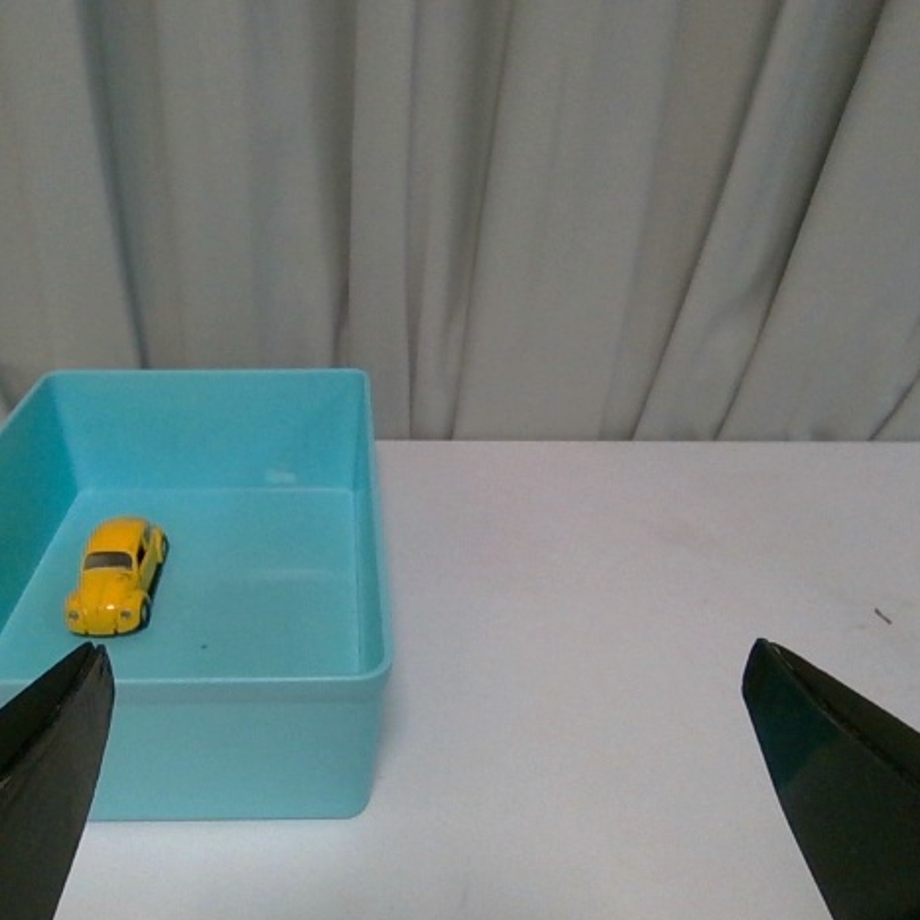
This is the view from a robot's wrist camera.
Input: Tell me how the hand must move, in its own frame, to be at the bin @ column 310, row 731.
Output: 2.4 cm left; 18.5 cm down; 15.6 cm forward.
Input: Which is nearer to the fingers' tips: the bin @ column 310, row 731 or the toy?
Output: The bin.
